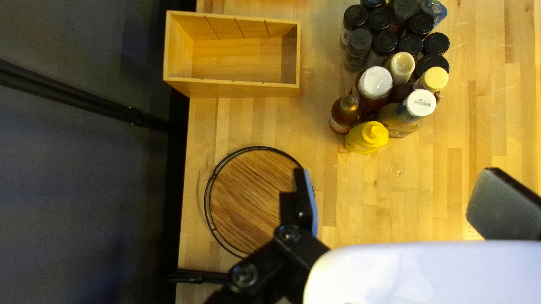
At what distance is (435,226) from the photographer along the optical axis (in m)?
0.61

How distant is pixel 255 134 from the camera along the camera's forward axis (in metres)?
0.69

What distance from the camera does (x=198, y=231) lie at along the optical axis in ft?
2.25

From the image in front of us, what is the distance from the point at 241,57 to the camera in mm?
697

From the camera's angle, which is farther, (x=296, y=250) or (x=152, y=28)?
(x=152, y=28)

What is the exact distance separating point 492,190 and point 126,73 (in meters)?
0.79

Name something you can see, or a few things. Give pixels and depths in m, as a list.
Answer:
- white cap [421,103]: 0.438 m

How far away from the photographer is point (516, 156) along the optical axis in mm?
603

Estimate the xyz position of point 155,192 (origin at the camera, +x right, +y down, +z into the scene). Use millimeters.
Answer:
(-328, 100, 854)

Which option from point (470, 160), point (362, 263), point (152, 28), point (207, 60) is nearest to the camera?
point (362, 263)

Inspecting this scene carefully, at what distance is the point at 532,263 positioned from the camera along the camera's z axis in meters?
0.07

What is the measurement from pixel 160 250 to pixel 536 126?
974 millimetres

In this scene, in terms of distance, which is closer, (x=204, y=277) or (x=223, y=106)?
(x=204, y=277)

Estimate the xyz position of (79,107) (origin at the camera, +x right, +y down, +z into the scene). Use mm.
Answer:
(-380, -102, 594)

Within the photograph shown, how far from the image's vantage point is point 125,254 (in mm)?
729

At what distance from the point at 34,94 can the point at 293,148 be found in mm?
493

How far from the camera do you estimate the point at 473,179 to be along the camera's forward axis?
2.005 feet

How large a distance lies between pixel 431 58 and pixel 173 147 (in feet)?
2.43
